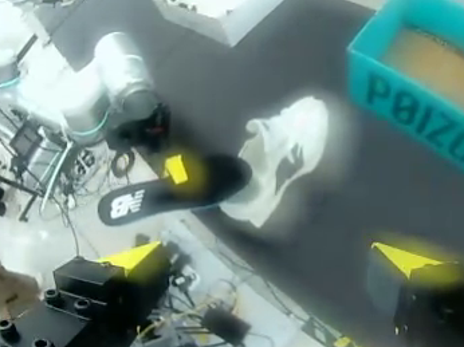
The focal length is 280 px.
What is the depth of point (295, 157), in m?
0.516
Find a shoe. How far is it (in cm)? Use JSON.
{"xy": [284, 149], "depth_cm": 49.0}
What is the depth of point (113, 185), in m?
1.610
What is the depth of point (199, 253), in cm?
118.8
